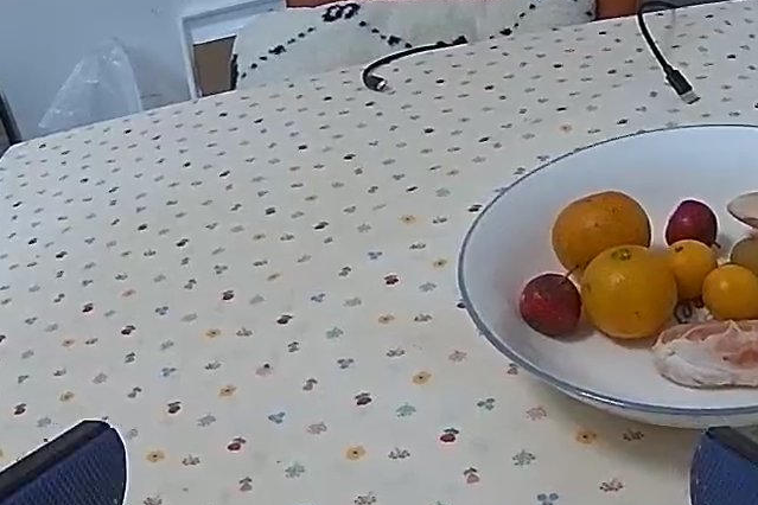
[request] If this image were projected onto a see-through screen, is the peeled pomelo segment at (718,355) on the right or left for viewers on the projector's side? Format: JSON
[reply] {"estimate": "right"}
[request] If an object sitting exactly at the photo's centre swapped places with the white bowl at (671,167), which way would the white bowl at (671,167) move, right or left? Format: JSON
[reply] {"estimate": "left"}
